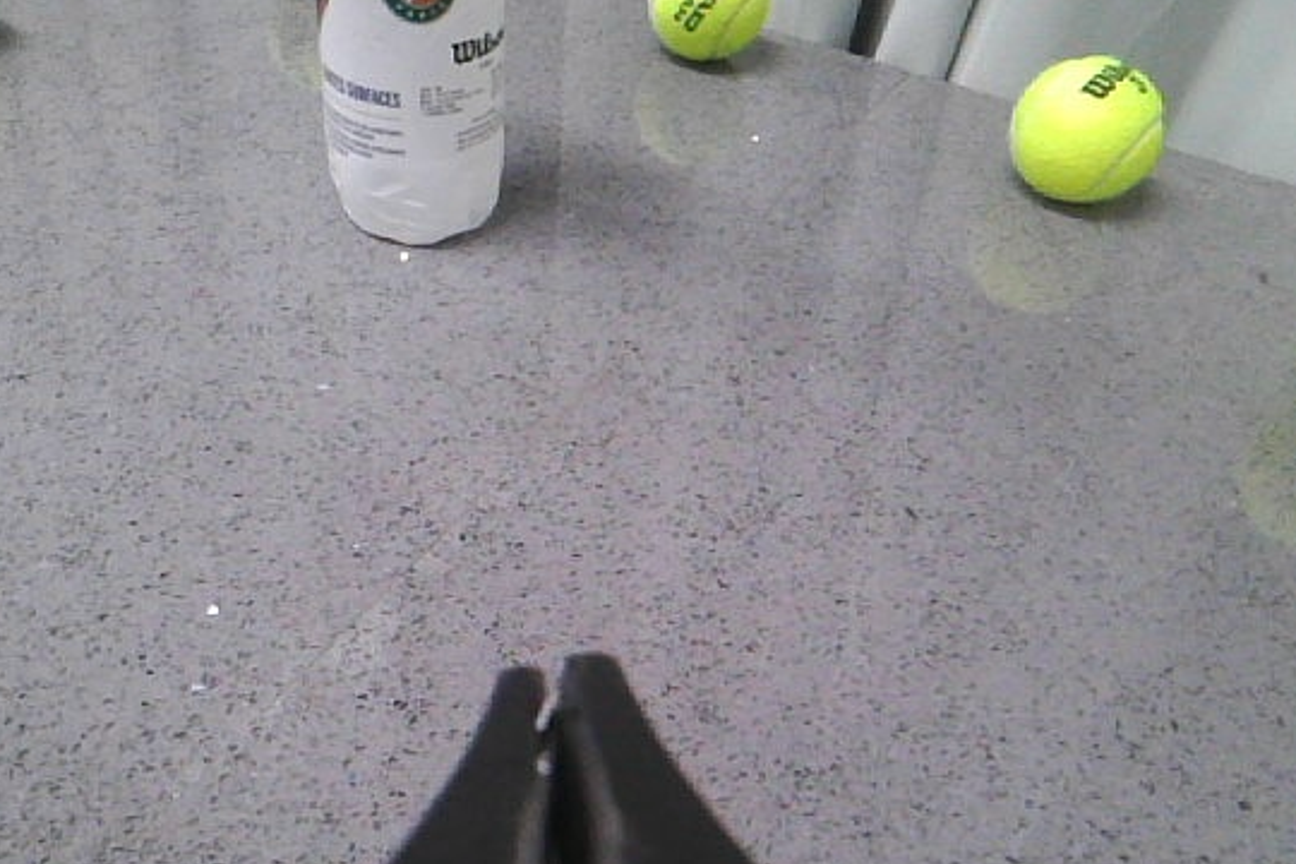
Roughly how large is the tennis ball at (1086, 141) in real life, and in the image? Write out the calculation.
Physical size: about 6.5 cm
Edge pixels: (1086, 58), (1086, 202)
Size in the image = 202 - 58 = 144 px
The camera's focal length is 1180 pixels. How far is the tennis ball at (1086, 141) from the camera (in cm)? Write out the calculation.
Depth = focal length * physical size / size in the image = 1180 * 6.5 / 144 = 53.3 cm
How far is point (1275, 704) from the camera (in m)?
0.354
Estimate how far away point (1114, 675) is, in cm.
35.6
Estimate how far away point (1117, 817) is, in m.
0.319
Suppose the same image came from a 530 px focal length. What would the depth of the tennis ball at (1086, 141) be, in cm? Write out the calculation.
Depth = focal length * physical size / size in the image = 530 * 6.5 / 144 = 23.9 cm
